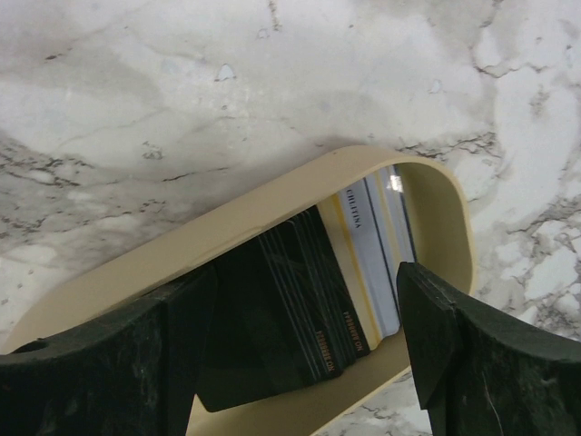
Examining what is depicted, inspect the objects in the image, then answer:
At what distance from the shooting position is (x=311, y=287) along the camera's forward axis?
167 millimetres

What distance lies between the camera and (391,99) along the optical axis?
0.598ft

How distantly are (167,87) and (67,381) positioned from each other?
0.111 m

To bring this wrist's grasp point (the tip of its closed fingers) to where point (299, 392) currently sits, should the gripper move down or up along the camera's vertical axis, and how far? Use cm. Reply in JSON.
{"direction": "down", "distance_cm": 6.2}

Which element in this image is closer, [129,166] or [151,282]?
[151,282]

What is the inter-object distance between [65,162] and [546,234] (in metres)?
0.281

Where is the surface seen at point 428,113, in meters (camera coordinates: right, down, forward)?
(0.069, -0.052, 0.192)

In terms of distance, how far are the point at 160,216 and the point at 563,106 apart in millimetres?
237

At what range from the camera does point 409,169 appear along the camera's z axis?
16.9 cm

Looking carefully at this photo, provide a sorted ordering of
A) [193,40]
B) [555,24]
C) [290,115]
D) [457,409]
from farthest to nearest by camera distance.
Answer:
[555,24]
[290,115]
[193,40]
[457,409]

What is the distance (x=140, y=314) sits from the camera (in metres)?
0.095

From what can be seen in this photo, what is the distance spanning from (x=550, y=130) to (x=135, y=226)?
23.7 cm

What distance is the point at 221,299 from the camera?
16.0 cm

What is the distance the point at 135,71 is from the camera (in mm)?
143

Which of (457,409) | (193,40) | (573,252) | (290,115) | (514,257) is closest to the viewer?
(457,409)

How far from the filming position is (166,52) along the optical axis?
0.144 metres

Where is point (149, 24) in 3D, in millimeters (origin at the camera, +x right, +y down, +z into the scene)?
(-48, -67, 140)

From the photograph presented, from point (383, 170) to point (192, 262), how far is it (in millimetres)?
89

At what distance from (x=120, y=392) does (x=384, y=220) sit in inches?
4.87

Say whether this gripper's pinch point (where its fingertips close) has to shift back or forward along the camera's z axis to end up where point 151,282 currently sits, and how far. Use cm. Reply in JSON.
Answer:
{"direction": "back", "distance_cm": 2.5}

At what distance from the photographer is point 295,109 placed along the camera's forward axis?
0.167 meters

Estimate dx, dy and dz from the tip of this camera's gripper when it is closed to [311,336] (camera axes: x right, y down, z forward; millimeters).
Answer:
(3, 33, 24)

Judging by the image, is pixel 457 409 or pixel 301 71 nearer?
pixel 457 409

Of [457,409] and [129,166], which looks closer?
[457,409]

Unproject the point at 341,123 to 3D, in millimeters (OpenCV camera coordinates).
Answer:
(23, -42, 177)

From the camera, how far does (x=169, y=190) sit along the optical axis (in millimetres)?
159

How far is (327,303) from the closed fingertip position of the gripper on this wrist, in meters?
0.031
